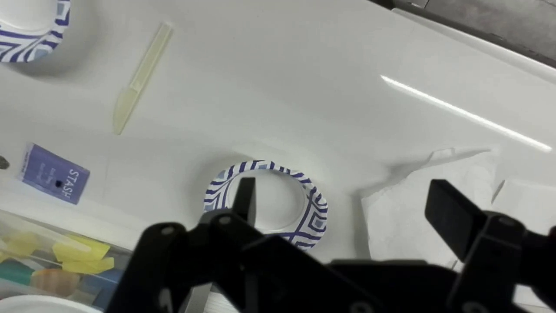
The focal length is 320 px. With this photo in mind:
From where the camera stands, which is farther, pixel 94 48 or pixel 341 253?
pixel 341 253

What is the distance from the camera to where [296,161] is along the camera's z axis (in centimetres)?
38.8

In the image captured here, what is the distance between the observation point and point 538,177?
375mm

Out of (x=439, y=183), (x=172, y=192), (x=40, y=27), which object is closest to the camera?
(x=439, y=183)

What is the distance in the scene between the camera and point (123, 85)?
357mm

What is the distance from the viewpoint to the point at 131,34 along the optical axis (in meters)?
0.33

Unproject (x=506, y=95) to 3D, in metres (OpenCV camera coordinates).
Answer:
(0.236, -0.065, 0.333)

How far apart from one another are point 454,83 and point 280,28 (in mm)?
188

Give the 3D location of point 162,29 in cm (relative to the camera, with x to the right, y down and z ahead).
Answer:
(-12.0, -13.1, 32.5)

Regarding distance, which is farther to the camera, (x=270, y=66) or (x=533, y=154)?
(x=533, y=154)

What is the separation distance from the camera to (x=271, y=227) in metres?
0.43

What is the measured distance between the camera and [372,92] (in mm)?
341

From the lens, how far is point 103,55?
0.34 m

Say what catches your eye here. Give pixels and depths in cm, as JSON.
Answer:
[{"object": "flat purple packet", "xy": [54, 174], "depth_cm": 42.2}]

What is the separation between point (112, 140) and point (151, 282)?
0.36 meters

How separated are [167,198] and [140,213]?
2.08 inches

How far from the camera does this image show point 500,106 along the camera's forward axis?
33.9 centimetres

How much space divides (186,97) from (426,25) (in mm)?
258
